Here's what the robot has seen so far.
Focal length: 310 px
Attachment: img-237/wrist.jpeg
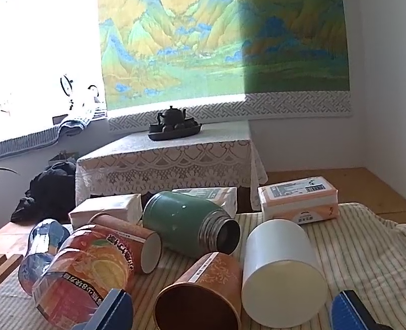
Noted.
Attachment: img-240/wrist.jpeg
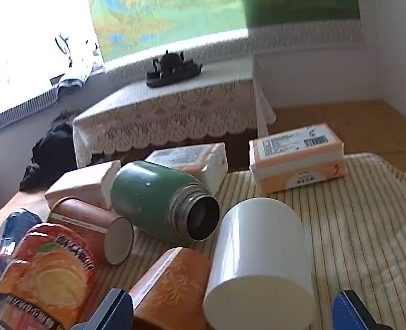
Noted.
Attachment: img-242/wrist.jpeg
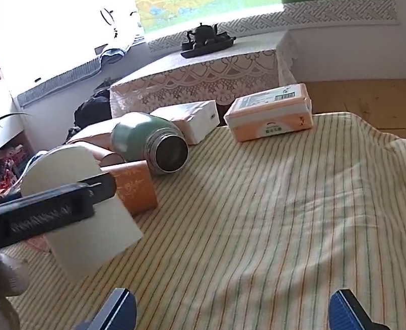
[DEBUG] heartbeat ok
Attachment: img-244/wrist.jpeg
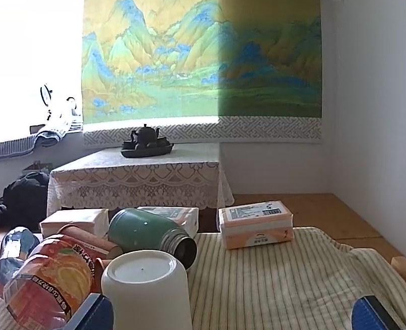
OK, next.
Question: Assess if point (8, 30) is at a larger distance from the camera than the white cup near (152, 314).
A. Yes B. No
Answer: A

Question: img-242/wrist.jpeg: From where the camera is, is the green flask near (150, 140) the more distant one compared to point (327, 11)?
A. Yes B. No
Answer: B

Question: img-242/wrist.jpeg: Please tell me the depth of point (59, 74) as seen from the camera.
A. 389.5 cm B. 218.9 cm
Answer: B

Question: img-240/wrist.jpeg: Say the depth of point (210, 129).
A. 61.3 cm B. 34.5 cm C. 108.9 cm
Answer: C

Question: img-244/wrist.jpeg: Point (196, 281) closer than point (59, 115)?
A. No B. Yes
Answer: B

